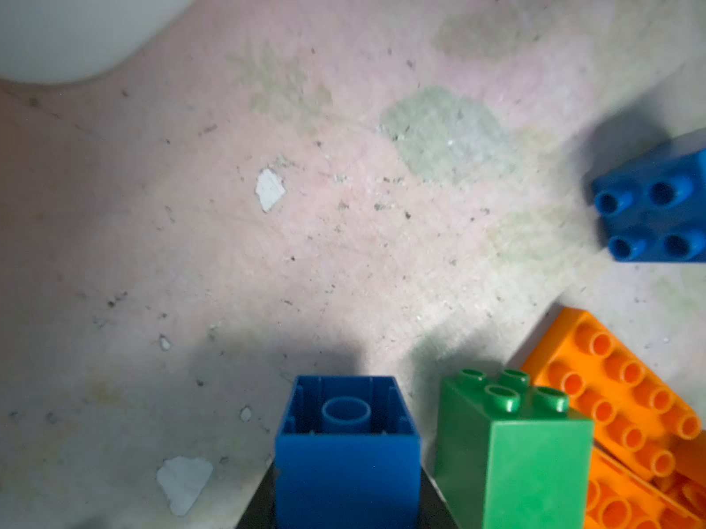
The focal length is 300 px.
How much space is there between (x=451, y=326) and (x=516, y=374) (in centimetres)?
2.6

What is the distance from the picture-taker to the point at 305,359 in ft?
0.34

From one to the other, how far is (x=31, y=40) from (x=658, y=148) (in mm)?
208

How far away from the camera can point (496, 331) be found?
113mm

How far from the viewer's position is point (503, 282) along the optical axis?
114 millimetres

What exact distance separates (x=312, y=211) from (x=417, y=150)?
0.138 ft

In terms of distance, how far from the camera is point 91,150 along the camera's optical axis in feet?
0.31

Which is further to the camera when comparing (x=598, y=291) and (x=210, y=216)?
(x=598, y=291)

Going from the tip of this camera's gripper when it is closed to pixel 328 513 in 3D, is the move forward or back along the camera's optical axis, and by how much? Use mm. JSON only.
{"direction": "back", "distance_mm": 28}

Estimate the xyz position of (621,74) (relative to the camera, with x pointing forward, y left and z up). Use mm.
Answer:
(119, -99, 65)

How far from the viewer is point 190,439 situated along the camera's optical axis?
0.10 meters

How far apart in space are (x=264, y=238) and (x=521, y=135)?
3.89 inches

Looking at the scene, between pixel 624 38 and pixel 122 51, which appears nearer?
pixel 122 51

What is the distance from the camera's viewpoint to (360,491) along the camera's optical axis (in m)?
0.06

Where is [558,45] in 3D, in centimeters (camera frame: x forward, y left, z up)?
(11.5, -7.3, 7.3)

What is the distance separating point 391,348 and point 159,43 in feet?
0.39

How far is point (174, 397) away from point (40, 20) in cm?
11.2

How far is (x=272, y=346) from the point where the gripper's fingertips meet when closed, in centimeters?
4.1

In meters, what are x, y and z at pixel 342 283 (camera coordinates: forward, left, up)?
(0.105, 0.004, -0.007)

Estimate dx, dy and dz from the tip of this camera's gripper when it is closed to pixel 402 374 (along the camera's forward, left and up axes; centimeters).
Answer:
(1.9, -2.2, 1.9)

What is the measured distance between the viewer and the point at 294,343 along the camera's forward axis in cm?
10.3

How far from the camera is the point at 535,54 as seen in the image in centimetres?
11.4

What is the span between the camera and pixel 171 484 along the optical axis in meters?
0.10

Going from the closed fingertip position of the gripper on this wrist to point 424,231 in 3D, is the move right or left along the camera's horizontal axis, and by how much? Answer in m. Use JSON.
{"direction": "right", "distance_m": 0.030}

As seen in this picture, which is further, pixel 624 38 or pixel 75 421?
pixel 624 38
